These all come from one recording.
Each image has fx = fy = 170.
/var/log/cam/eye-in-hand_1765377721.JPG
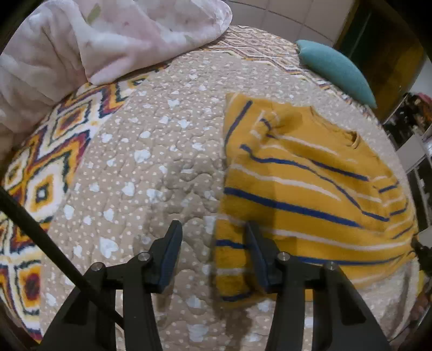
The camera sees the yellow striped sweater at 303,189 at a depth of 5.0 in.
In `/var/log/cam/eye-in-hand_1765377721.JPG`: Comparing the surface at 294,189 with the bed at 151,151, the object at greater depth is the bed at 151,151.
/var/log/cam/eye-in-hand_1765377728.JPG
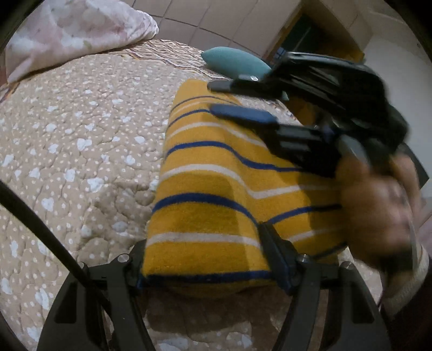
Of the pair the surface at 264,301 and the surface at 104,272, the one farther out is the surface at 264,301.
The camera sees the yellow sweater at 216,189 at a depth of 3.4 in.
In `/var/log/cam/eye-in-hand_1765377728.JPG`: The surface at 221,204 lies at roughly 3.3 in from the camera.
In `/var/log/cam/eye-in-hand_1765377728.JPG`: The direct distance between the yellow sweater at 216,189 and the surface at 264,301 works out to 3.9 in.
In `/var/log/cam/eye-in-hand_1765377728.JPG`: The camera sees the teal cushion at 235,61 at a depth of 21.7 in.
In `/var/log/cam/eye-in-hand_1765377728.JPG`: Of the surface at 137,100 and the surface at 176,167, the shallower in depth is the surface at 176,167.
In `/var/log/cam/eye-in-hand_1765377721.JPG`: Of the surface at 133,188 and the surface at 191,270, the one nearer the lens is the surface at 191,270.
